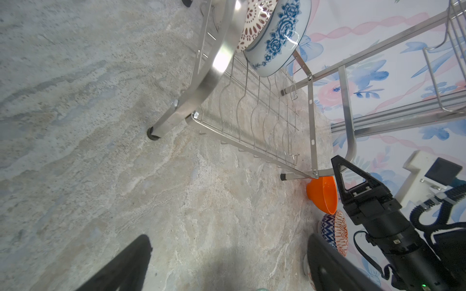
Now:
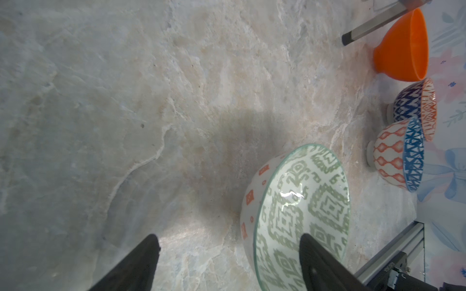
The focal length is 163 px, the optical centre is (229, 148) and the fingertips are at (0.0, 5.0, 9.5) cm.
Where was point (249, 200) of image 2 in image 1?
out of view
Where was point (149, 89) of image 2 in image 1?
[165, 247]
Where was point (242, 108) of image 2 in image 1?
[218, 247]
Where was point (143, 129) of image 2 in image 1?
[156, 277]
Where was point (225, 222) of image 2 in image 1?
out of view
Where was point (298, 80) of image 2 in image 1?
[255, 219]
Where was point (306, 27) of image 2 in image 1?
[262, 182]
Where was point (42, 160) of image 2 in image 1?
out of view
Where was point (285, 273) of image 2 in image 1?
out of view
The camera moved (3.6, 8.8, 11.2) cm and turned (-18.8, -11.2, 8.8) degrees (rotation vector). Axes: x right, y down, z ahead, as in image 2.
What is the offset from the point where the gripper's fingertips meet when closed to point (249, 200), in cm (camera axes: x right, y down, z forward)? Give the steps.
Same point in image 1: out of view, so can't triangulate
Depth ≈ 12.2 cm
Right of the camera ≈ 1.5 cm
Down from the camera ≈ 3.6 cm
From the fingertips = (right, down, depth) − fingertips = (1.5, 3.6, 12.2) − (0.0, 5.0, 9.5) = (1.5, -1.4, 2.7) cm
Between the fingers? no
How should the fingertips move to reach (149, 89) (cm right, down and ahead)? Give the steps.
Same point in image 1: (165, 247)
Lens distortion: small, but non-square pixels can throw off triangulation
Depth ≈ 11.9 cm
Right of the camera ≈ -5.9 cm
Down from the camera ≈ -4.0 cm
From the fingertips = (right, down, depth) − fingertips = (-5.9, -4.0, 11.9) − (0.0, 5.0, 9.5) = (-5.9, -9.0, 2.4) cm
Between the fingers? no
